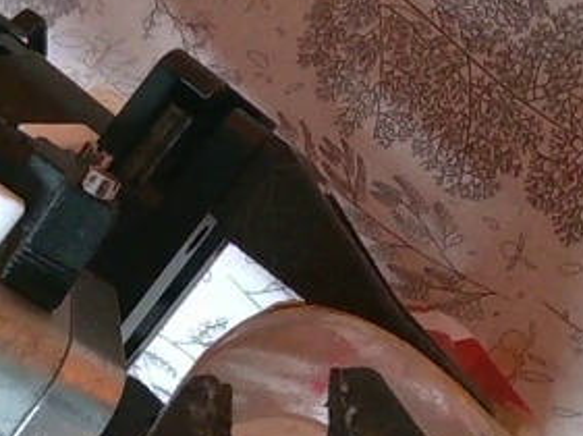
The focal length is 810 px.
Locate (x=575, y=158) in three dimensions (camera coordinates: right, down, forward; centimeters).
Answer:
(9.4, -2.0, 27.1)

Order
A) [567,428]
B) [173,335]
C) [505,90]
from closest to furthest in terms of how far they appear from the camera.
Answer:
[567,428], [505,90], [173,335]

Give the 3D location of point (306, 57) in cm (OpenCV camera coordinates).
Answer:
(0.6, -6.3, 31.4)

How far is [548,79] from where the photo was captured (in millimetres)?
277

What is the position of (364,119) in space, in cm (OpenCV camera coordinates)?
(2.7, -3.7, 30.1)

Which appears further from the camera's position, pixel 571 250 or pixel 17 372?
pixel 571 250

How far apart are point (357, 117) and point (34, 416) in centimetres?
20.7

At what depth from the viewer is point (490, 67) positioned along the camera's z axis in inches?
11.24

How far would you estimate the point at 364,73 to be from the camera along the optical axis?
0.303m

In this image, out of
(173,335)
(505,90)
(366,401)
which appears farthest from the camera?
(173,335)

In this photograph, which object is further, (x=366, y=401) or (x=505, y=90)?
(x=505, y=90)

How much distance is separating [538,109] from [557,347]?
7.9 centimetres

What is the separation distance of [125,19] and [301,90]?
0.309ft

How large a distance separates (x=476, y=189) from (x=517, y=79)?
0.041 meters

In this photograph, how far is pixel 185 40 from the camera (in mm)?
336

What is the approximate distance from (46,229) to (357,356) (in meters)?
0.055

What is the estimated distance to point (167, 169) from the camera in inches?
6.59

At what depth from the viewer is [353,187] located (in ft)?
0.980

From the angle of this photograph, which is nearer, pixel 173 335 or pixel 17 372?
pixel 17 372

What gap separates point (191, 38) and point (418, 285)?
5.51 inches

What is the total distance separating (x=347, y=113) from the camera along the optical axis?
30.4cm

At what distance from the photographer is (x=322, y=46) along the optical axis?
311 mm

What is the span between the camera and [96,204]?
11.5 cm
